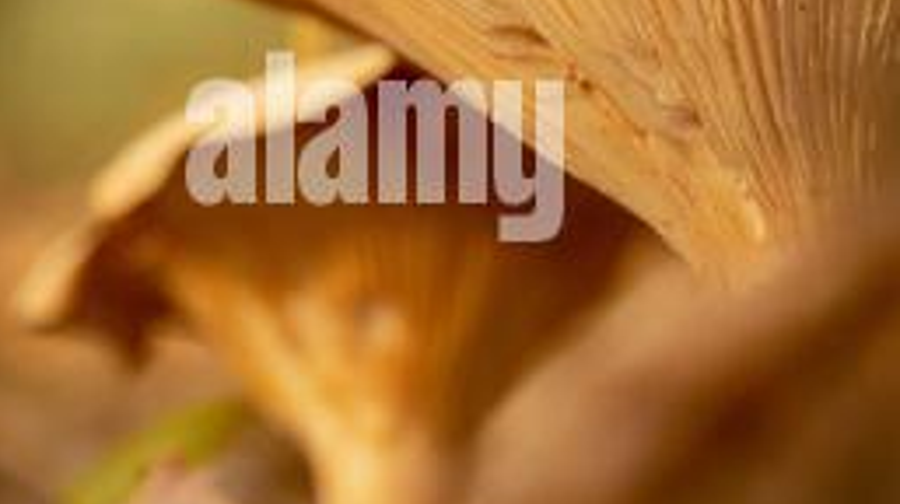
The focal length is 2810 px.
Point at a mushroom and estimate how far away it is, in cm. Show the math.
Position in the image: (334, 306)
Endpoints: (110, 173), (495, 397)
Span in the image = sqrt((495 - 110)^2 + (397 - 173)^2) = 445 px
True span ≈ 4.5 cm
Distance from the camera = focal length * true span / span in the image = 2810 * 4.5 / 445 = 28.4 cm
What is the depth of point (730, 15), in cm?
24.3
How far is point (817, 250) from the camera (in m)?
0.25
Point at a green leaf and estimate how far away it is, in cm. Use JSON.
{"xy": [148, 453], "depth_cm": 29.3}
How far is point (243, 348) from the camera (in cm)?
29.3
